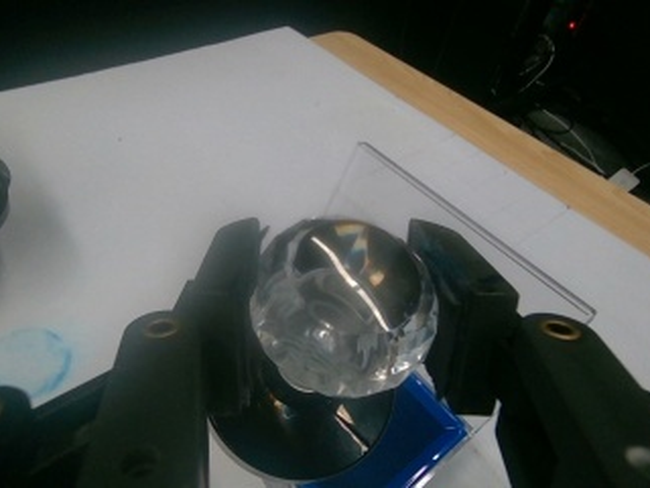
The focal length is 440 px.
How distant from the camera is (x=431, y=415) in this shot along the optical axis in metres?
0.221

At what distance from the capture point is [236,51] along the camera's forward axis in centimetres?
50.0

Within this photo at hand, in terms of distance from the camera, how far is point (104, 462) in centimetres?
4.5

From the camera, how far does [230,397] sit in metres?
0.077

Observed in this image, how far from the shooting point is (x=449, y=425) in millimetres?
218

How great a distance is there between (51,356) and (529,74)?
1901mm

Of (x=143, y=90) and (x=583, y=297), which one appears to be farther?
(x=143, y=90)

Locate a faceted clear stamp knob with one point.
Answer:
(340,306)

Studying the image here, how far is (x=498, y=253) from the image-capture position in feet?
0.662

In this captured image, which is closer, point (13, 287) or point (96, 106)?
point (13, 287)

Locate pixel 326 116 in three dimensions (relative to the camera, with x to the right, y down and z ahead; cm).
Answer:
(0.0, -12.2, 42.5)

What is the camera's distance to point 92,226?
0.977 ft

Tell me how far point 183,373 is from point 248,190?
292mm

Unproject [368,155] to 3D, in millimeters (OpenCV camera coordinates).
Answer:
(23, -48, 240)

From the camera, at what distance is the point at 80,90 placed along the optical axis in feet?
1.353

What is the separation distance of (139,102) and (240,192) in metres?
0.161

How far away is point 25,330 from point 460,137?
381 mm

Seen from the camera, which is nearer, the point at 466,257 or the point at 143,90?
the point at 466,257
